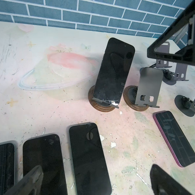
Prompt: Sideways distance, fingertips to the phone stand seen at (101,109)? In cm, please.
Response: right: 2.0 cm

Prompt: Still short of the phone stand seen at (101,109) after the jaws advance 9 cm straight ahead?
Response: yes

